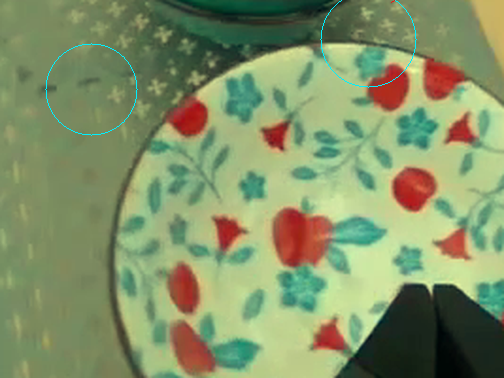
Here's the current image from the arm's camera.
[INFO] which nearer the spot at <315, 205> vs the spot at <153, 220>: The spot at <153, 220>.
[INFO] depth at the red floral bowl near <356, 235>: 19.6 cm.
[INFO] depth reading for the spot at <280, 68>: 17.0 cm.
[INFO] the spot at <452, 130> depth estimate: 17.7 cm.
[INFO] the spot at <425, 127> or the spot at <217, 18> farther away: The spot at <217, 18>.
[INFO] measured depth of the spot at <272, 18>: 21.0 cm.
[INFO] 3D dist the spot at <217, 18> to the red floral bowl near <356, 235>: 8.5 cm.
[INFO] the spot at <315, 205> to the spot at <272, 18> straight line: 6.5 cm.
